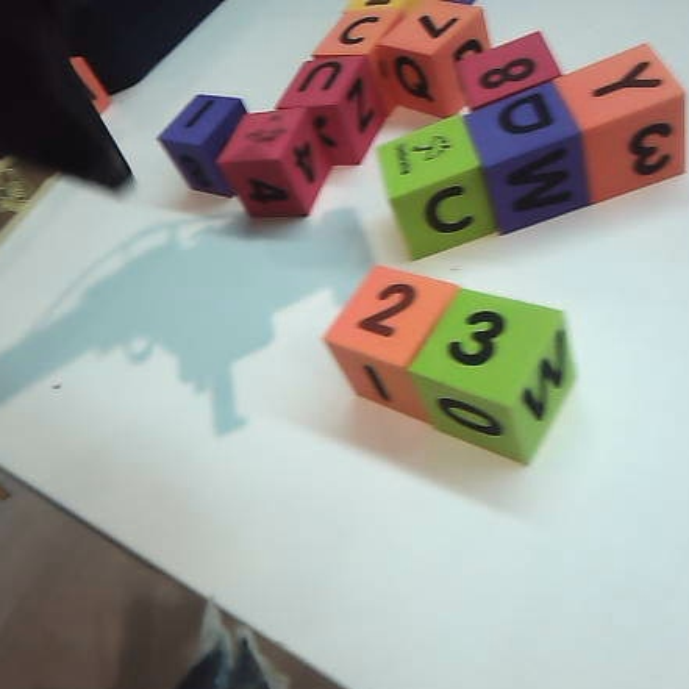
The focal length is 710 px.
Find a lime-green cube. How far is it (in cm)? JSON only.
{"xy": [431, 167], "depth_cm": 38.4}
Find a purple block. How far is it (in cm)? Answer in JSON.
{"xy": [528, 139], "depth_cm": 36.6}
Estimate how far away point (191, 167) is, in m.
0.532
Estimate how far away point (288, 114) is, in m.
0.473
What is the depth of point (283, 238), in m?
0.481
